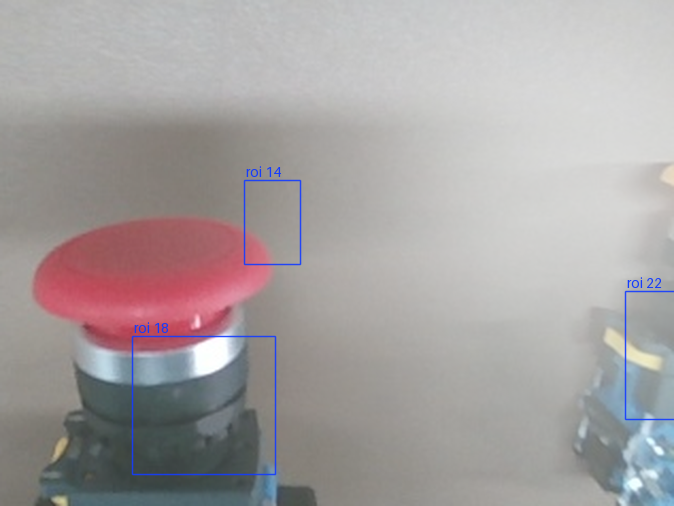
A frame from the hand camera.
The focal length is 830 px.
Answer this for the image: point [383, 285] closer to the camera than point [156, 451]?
No.
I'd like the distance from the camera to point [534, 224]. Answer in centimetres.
20.7 centimetres.
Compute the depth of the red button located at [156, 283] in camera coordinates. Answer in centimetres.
12.5 centimetres.
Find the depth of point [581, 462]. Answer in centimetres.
22.2 centimetres.
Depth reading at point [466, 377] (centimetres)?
21.4 centimetres.
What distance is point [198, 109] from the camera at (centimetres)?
19.2 centimetres.
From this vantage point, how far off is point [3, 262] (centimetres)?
19.4 centimetres.
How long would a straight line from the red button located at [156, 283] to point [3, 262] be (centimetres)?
8.7 centimetres.
